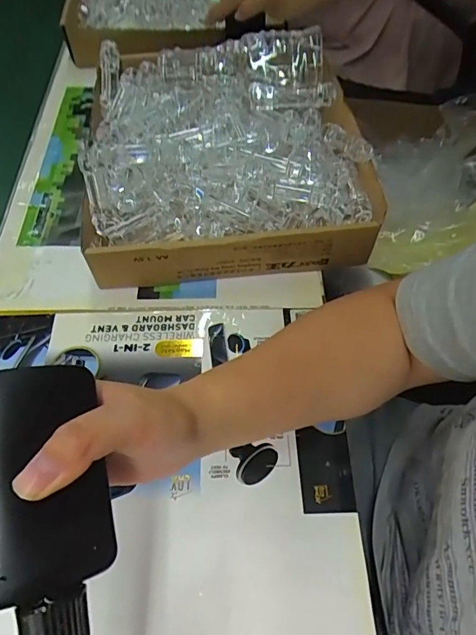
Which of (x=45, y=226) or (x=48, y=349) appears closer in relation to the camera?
(x=48, y=349)

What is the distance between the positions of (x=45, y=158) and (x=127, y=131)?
14.2 centimetres

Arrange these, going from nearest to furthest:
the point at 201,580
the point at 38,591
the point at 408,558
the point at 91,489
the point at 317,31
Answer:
the point at 38,591 < the point at 91,489 < the point at 201,580 < the point at 408,558 < the point at 317,31

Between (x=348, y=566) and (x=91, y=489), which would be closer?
(x=91, y=489)

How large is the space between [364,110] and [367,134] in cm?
6.6

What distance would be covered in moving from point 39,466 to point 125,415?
4.0cm

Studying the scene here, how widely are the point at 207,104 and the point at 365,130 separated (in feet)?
1.27

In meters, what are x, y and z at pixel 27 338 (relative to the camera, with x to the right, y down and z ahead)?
(-0.194, 0.020, 0.415)

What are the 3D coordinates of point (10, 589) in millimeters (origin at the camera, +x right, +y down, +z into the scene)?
(-85, 102, 169)

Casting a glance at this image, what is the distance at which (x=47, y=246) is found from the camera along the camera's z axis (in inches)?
18.59

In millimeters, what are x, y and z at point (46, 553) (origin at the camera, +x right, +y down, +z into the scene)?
(-76, 93, 179)

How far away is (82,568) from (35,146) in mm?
528

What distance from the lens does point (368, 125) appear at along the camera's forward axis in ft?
2.50

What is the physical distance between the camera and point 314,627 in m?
0.30

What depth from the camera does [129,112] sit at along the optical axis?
1.700 feet

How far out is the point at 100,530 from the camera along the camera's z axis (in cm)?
19.2

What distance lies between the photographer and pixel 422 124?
29.20 inches

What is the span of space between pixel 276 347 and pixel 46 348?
0.726 ft

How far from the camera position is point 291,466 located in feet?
1.15

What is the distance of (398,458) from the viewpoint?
469mm

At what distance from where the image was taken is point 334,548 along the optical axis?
1.057ft

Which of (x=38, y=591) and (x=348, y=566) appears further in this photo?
(x=348, y=566)

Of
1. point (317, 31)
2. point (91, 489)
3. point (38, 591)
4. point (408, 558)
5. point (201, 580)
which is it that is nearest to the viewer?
point (38, 591)
